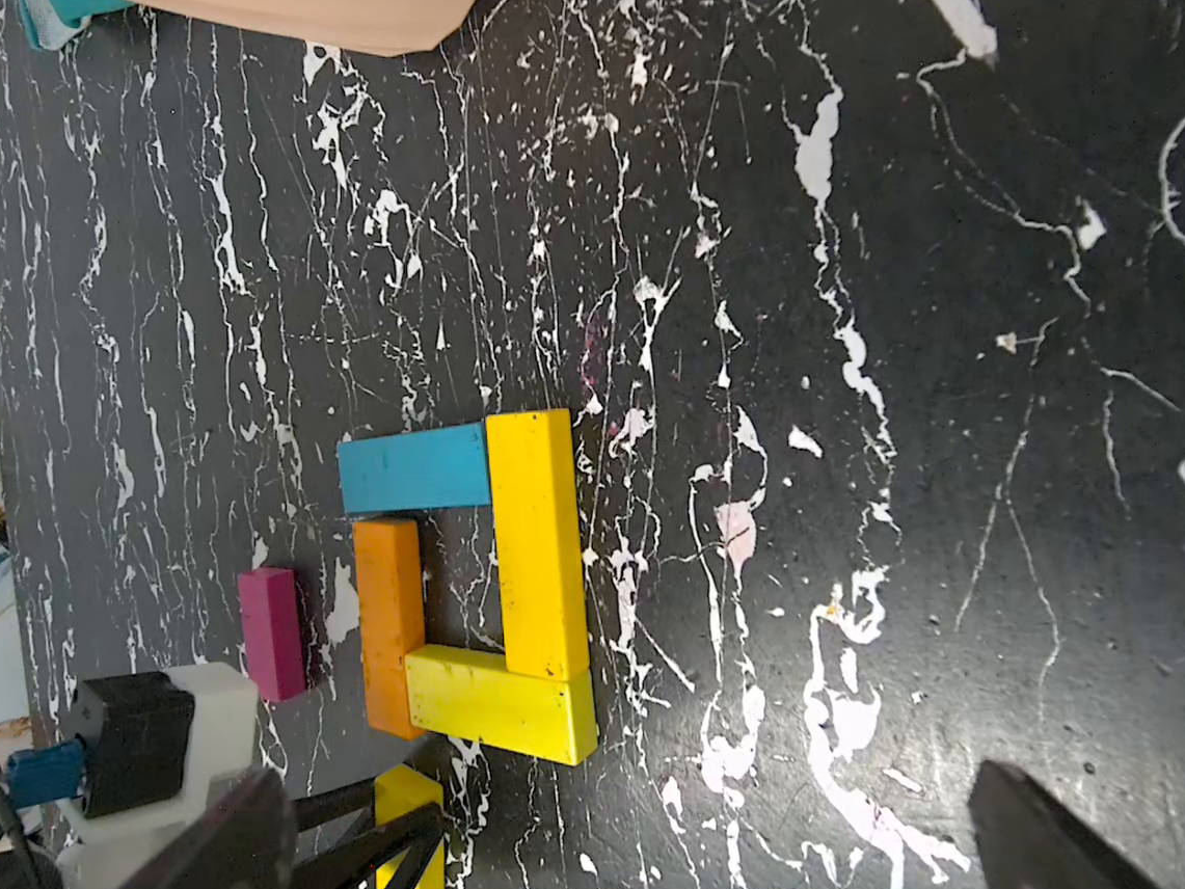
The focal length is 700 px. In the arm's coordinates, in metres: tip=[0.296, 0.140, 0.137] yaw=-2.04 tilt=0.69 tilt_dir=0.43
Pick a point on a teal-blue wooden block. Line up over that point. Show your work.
Teal-blue wooden block: at (414, 468)
Spot straight below the gripper: (882, 574)
Offset right in the image ≈ -0.182 m
Offset up in the image ≈ 0.016 m
Image right, in the arm's axes = (cos(yaw), sin(yaw)) = (cos(-2.04), sin(-2.04)) = (-0.452, -0.892)
Image up, in the arm's axes = (-sin(yaw), cos(yaw)) = (0.892, -0.452)
Move = offset right × image right + offset up × image up = -0.182 × (-0.452, -0.892) + 0.016 × (0.892, -0.452) = (0.097, 0.155) m
Target = tip + move = (0.296, 0.140) + (0.097, 0.155) = (0.393, 0.295) m
Length of the move = √(0.097² + 0.155²) = 0.183 m
Lined up before the move (within 0.02 m)? 0.183 ≥ 0.02, so no
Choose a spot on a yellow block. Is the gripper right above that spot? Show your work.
Yellow block: at (497, 706)
Spot straight below the gripper: (882, 574)
Offset right in the image ≈ -0.138 m
Offset up in the image ≈ -0.067 m
Image right, in the arm's axes = (cos(yaw), sin(yaw)) = (cos(-2.04), sin(-2.04)) = (-0.452, -0.892)
Image up, in the arm's axes = (-sin(yaw), cos(yaw)) = (0.892, -0.452)
Move = offset right × image right + offset up × image up = -0.138 × (-0.452, -0.892) + (-0.067) × (0.892, -0.452) = (0.003, 0.153) m
Target = tip + move = (0.296, 0.140) + (0.003, 0.153) = (0.299, 0.293) m
Length of the move = √(0.003² + 0.153²) = 0.153 m
Lined up (within 0.02 m)? 0.153 ≥ 0.02, so no
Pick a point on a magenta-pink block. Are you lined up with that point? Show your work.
Magenta-pink block: at (269, 608)
Spot straight below the gripper: (882, 574)
Offset right in the image ≈ -0.292 m
Offset up in the image ≈ -0.058 m
Image right, in the arm's axes = (cos(yaw), sin(yaw)) = (cos(-2.04), sin(-2.04)) = (-0.452, -0.892)
Image up, in the arm's axes = (-sin(yaw), cos(yaw)) = (0.892, -0.452)
Move = offset right × image right + offset up × image up = -0.292 × (-0.452, -0.892) + (-0.058) × (0.892, -0.452) = (0.080, 0.287) m
Target = tip + move = (0.296, 0.140) + (0.080, 0.287) = (0.376, 0.427) m
Length of the move = √(0.080² + 0.287²) = 0.298 m
Lined up (within 0.02 m)? 0.298 ≥ 0.02, so no
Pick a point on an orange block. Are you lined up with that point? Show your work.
Orange block: at (387, 538)
Spot straight below the gripper: (882, 574)
Offset right in the image ≈ -0.201 m
Offset up in the image ≈ -0.013 m, ignoring height (the point only appears above the landing spot because of the viewpoint)
Image right, in the arm's axes = (cos(yaw), sin(yaw)) = (cos(-2.04), sin(-2.04)) = (-0.452, -0.892)
Image up, in the arm's axes = (-sin(yaw), cos(yaw)) = (0.892, -0.452)
Move = offset right × image right + offset up × image up = -0.201 × (-0.452, -0.892) + (-0.013) × (0.892, -0.452) = (0.079, 0.185) m
Target = tip + move = (0.296, 0.140) + (0.079, 0.185) = (0.375, 0.325) m
Length of the move = √(0.079² + 0.185²) = 0.201 m
Lined up (within 0.02 m)? 0.201 ≥ 0.02, so no
